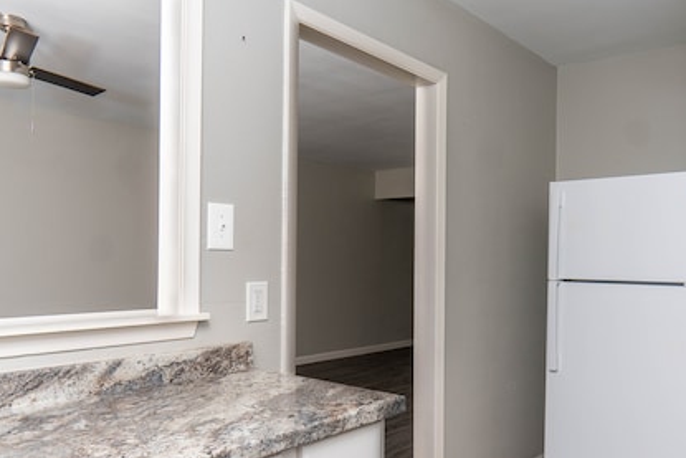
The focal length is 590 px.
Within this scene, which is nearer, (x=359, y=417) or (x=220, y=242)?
(x=359, y=417)

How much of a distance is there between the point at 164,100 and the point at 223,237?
40cm

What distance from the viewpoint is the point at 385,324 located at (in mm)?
7865

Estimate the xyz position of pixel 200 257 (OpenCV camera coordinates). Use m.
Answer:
(-0.39, 0.08, 1.69)

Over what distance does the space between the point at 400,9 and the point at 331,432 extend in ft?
5.87

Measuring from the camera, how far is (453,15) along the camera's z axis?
269 cm

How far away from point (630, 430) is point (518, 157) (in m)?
1.48

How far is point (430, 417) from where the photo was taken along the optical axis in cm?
252

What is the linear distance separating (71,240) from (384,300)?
6.53 m

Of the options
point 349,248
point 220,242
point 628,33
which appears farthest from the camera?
point 349,248

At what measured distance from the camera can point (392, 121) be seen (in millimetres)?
4812

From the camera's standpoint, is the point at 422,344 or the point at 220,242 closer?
the point at 220,242

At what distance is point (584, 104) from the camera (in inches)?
132

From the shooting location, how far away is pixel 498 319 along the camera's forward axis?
2.93 m

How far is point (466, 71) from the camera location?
2754 millimetres

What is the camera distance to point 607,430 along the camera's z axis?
8.07 feet

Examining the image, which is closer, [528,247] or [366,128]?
[528,247]

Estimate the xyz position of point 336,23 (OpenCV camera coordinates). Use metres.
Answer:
(-0.01, -0.71, 2.11)

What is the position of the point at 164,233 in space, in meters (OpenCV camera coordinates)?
(-0.47, 0.02, 1.64)

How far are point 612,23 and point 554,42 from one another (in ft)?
1.08

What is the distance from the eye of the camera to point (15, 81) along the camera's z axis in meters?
1.43

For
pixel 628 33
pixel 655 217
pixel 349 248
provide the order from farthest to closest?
1. pixel 349 248
2. pixel 628 33
3. pixel 655 217

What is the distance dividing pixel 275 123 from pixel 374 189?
5.86 m
